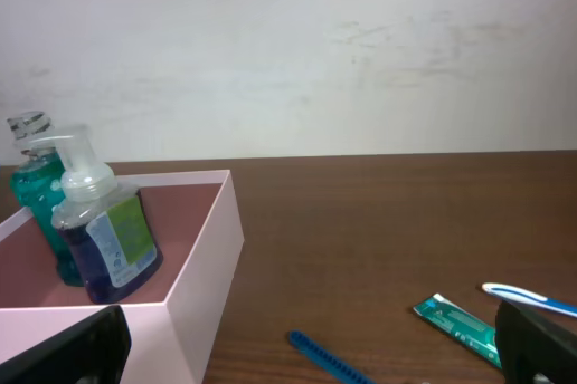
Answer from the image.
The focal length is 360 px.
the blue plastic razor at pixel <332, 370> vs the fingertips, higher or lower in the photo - lower
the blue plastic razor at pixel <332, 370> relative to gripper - right 2.2 cm, then down 15.8 cm, then forward 11.5 cm
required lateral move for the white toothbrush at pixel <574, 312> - right
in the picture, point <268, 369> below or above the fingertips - below
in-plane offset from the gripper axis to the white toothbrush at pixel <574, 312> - right 21.9 cm, then down 13.8 cm
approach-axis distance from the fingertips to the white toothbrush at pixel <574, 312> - 15.4 cm
